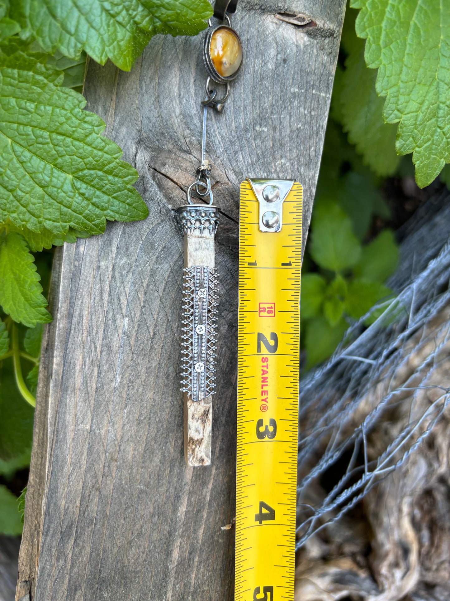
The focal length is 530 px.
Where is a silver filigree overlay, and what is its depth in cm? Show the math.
Pixel: (199, 332)
Endpoints: (198, 399), (200, 266)
Span in pixels = sqrt((200 - 198)**2 + (399 - 266)**2) = 133 px
Real span ~ 4.1 cm
Depth = focal length * real span / span in pixels = 530 * 4.1 / 133 = 16.3 cm
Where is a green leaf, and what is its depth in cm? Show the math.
Pixel: (365, 109)
Endpoints: (347, 11), (381, 175)
Span in pixels = sqrt((381 - 347)**2 + (175 - 11)**2) = 167 px
Real span ~ 6.5 cm
Depth = focal length * real span / span in pixels = 530 * 6.5 / 167 = 20.6 cm
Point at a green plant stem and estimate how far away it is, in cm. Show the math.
Pixel: (18, 368)
Endpoints: (12, 323), (32, 406)
Span in pixels = sqrt((32 - 12)**2 + (406 - 323)**2) = 85 px
Real span ~ 3.1 cm
Depth = focal length * real span / span in pixels = 530 * 3.1 / 85 = 19.3 cm
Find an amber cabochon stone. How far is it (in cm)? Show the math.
Pixel: (225, 51)
Endpoints: (222, 27), (229, 76)
Span in pixels = sqrt((229 - 222)**2 + (76 - 27)**2) = 49 px
Real span ~ 1.4 cm
Depth = focal length * real span / span in pixels = 530 * 1.4 / 49 = 15.1 cm
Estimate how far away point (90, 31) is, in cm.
13.8
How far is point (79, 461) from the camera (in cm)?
16.1
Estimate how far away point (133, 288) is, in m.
0.16
